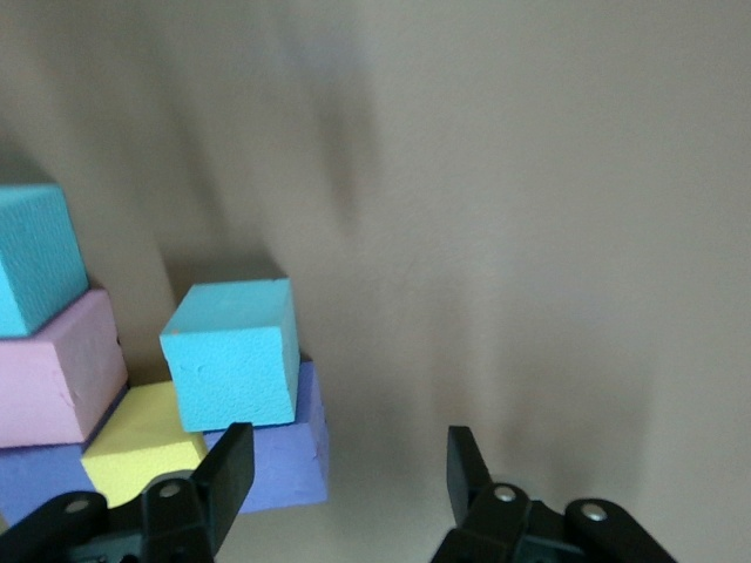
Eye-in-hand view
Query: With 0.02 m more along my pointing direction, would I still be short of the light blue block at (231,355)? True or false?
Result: true
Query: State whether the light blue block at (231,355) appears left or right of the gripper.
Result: left
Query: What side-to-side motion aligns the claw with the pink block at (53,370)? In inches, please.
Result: 6 in left
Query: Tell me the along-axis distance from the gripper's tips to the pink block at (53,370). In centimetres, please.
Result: 6 cm
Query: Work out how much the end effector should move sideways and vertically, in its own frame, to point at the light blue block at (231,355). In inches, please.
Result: 2 in left and 1 in up
